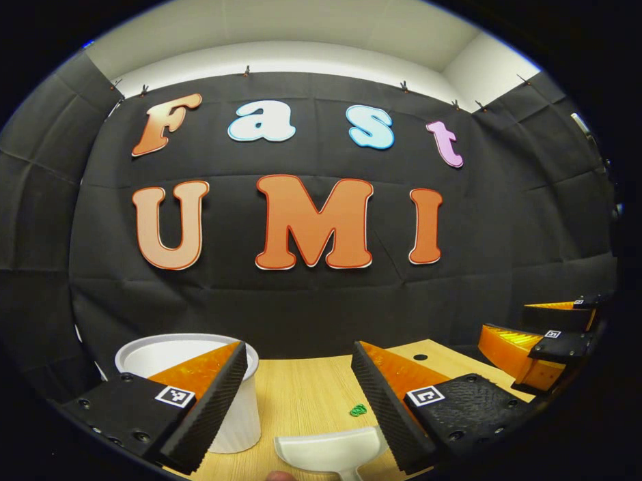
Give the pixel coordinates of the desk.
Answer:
[304,391]

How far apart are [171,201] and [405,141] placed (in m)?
0.791

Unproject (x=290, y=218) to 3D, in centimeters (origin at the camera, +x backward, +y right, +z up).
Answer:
(-57.1, -8.0, 6.6)

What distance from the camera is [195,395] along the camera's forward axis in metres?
0.058

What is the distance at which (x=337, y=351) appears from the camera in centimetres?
61.7

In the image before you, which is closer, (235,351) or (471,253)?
(235,351)

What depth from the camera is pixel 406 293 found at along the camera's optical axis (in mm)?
663

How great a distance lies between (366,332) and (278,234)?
0.444m

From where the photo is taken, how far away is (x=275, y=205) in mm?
562

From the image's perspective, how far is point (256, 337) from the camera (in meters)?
0.564

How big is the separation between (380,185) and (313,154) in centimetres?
22.5

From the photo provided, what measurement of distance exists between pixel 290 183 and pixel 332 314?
1.447ft

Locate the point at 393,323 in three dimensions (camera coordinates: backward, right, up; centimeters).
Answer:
(-65.7, 25.1, -31.2)

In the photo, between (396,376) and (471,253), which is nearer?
(396,376)

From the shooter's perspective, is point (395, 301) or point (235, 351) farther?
point (395, 301)

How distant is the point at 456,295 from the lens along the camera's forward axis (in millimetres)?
703

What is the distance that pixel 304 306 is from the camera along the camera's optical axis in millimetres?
594

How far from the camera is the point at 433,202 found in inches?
26.26
